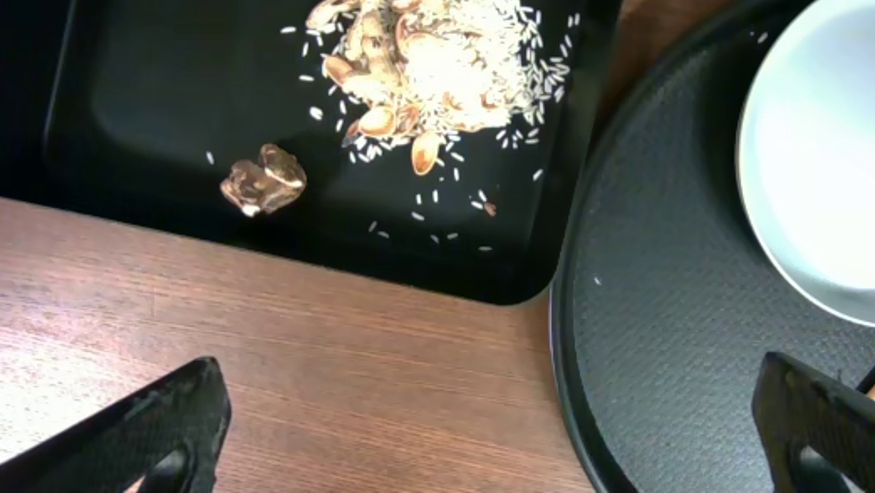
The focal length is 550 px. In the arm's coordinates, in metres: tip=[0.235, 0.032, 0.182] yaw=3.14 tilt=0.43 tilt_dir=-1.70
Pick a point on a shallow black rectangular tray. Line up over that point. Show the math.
Shallow black rectangular tray: pixel (131, 64)
Going straight down, the gripper lands at: (472, 248)
Error right in the picture ≈ -0.169 m
Error up in the picture ≈ 0.092 m
Picture right, in the arm's axes = (cos(yaw), sin(yaw)) = (cos(3.14), sin(3.14)) = (-1.000, 0.002)
Picture up, in the arm's axes = (-sin(yaw), cos(yaw)) = (-0.002, -1.000)
Move = error right * picture right + error up * picture up = -0.169 * (-1.000, 0.002) + 0.092 * (-0.002, -1.000) = (0.169, -0.092) m
New position = tip + move = (0.235, 0.032) + (0.169, -0.092) = (0.404, -0.060) m
Length of the move = sqrt(0.169^2 + (-0.092)^2) = 0.192 m
Already lined up (within 0.02 m)? 0.192 >= 0.02, so no
